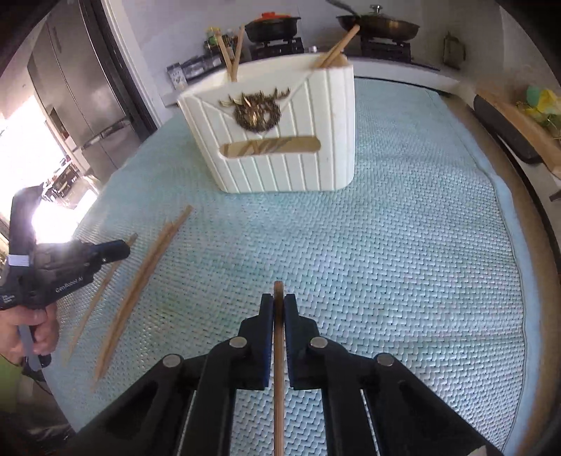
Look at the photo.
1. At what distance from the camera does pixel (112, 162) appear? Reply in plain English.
The estimated depth of pixel (112, 162) from the camera is 0.968 meters.
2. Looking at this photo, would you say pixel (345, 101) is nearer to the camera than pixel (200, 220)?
Yes.
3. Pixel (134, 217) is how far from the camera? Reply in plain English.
The z-distance from the camera to pixel (134, 217) is 0.274 meters.
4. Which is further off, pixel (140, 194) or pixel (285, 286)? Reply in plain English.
As for pixel (140, 194) and pixel (285, 286), the farther away is pixel (140, 194).
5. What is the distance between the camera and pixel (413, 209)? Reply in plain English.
Measured from the camera, pixel (413, 209) is 0.185 meters away.
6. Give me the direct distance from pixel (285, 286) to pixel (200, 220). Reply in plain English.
Pixel (285, 286) and pixel (200, 220) are 0.128 meters apart.
